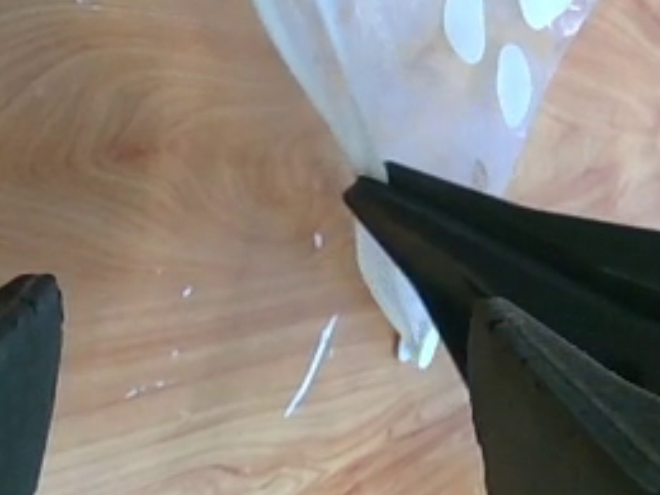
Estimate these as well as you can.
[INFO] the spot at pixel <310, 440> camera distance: 12 inches
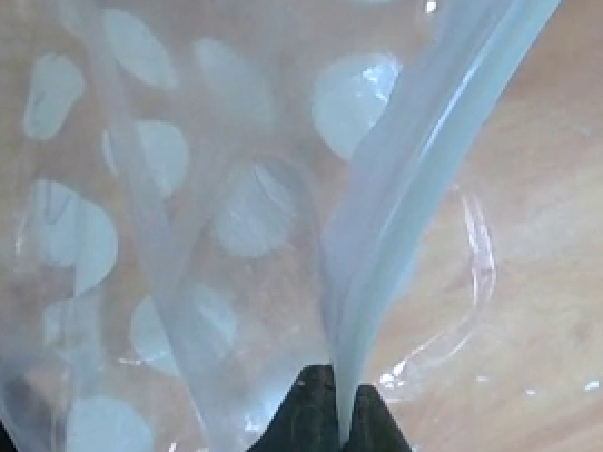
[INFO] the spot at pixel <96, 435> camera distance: 13 inches
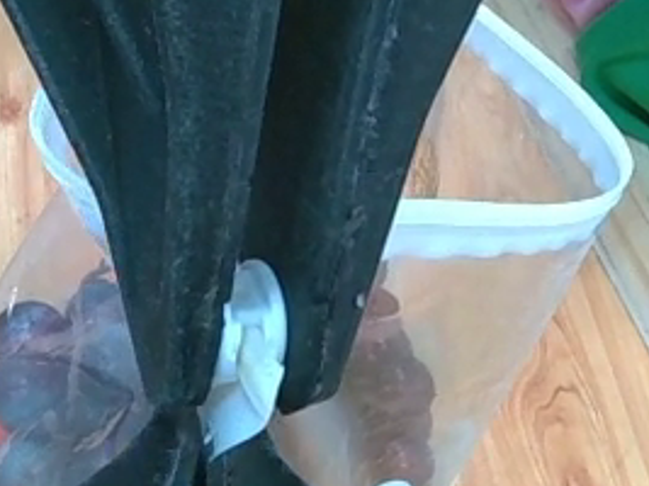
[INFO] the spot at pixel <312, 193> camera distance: 4 inches
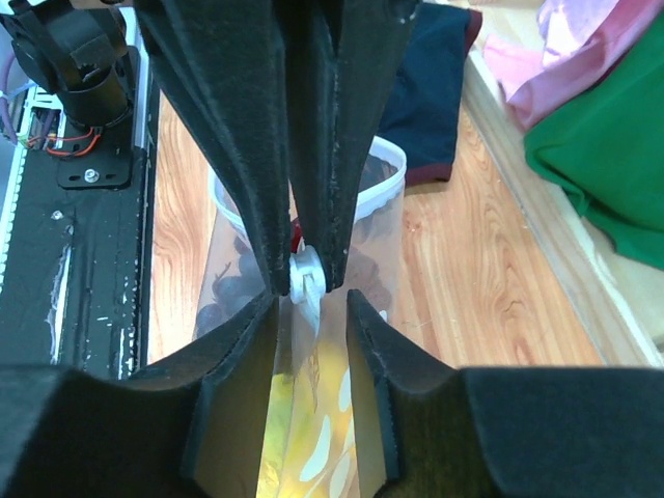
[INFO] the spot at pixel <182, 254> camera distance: 16 inches
